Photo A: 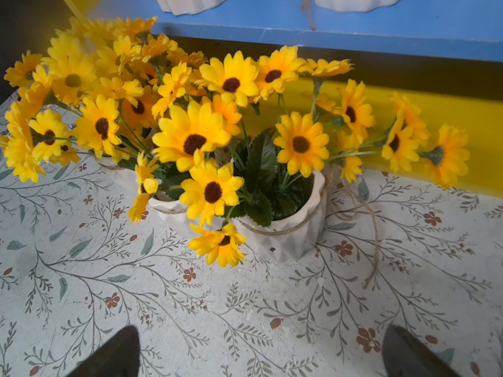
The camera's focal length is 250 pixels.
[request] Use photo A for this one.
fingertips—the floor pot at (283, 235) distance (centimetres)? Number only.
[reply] 11.0
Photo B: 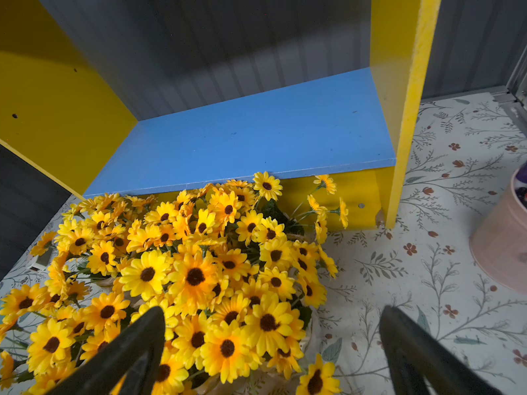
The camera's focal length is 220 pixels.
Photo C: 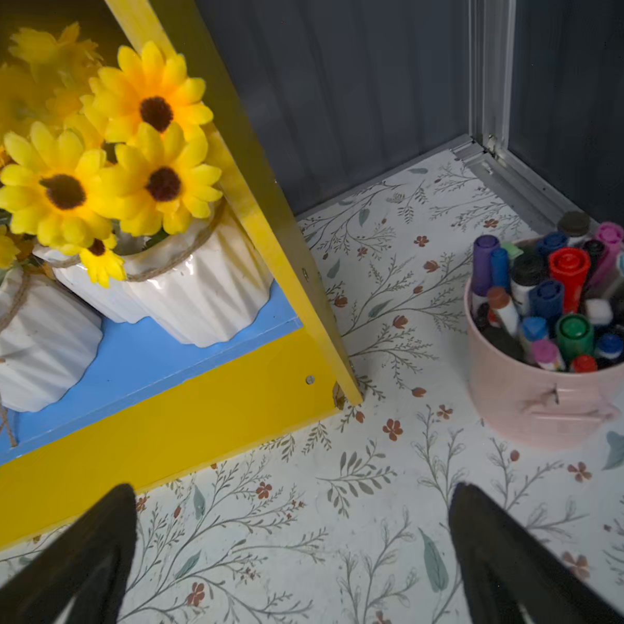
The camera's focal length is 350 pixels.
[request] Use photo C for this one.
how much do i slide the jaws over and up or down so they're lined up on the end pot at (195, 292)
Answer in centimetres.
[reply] 6.4 left, 0.3 up
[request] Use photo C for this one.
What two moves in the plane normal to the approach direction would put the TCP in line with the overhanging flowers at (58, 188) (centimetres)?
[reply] 8.5 left, 6.8 up
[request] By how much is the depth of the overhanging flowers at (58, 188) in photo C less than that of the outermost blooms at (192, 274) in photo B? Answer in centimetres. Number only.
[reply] 5.4
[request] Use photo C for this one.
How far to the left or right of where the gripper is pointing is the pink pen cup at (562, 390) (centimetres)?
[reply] 13.9 right
